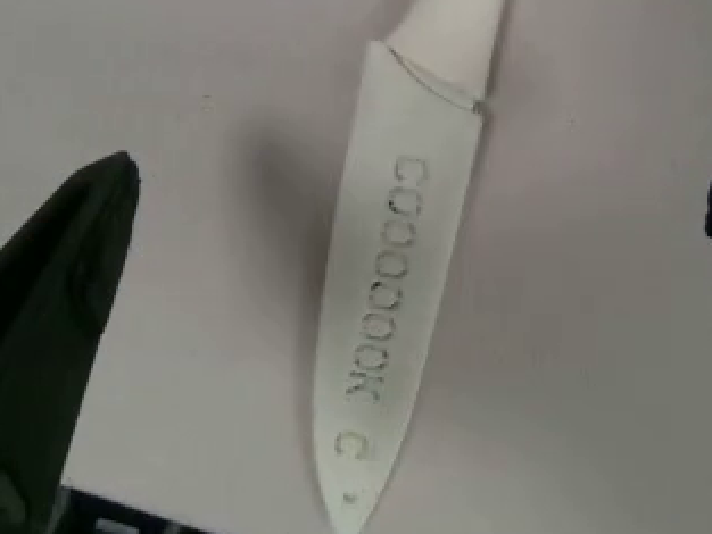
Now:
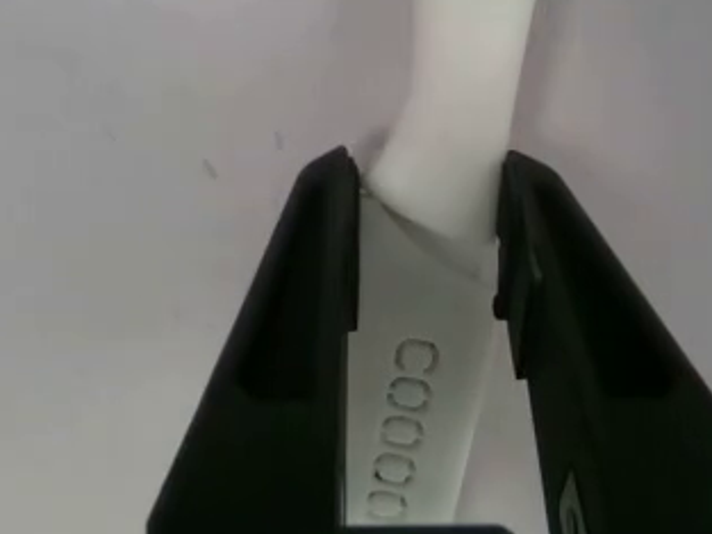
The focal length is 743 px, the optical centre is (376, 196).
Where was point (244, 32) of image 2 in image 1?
out of view
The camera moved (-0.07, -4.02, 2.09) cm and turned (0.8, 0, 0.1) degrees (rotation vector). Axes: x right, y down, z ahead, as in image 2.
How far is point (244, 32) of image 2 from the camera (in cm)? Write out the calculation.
Same point in image 1: out of view, so can't triangulate
Depth by eye ≈ 11.7 cm
